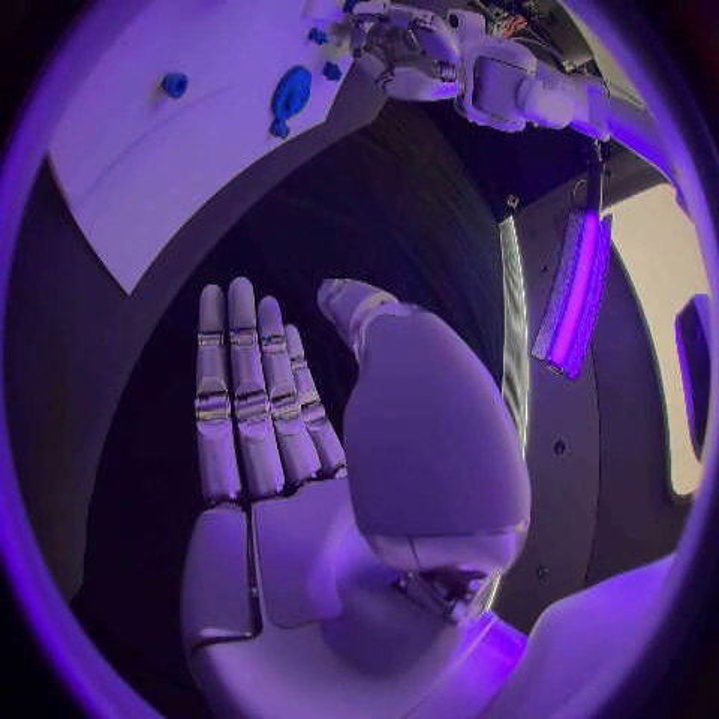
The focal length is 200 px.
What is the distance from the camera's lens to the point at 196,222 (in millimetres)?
189

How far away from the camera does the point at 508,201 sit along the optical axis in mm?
1873

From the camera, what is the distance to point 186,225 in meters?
0.172

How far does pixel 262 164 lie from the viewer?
238 mm
